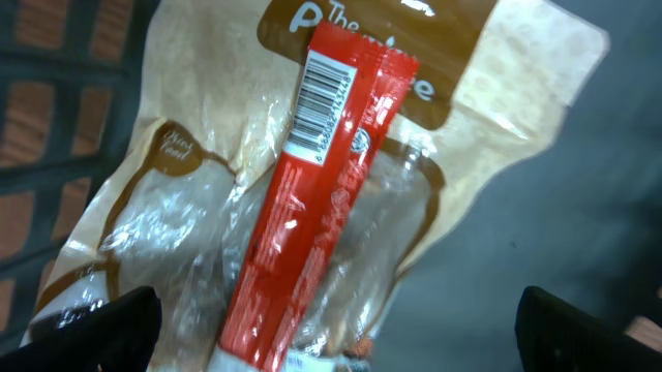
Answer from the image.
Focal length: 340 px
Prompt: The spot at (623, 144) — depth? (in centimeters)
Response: 13.7

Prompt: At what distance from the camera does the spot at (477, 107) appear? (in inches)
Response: 5.0

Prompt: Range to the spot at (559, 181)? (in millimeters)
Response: 142

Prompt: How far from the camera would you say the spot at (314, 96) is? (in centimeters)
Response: 11.7

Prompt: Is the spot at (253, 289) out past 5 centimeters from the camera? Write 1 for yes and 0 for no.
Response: 1

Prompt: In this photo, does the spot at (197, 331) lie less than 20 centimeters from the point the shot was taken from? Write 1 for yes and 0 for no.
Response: 1

